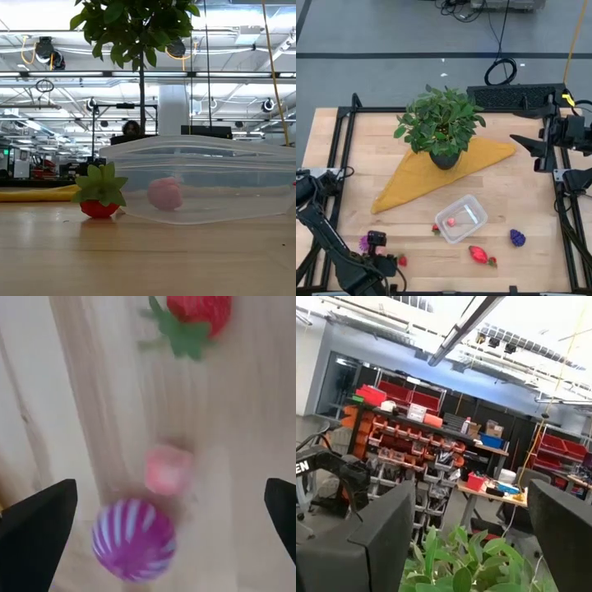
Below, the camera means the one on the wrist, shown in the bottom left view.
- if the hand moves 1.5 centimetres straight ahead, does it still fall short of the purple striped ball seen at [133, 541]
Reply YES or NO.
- YES
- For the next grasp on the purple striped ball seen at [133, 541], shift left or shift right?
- left
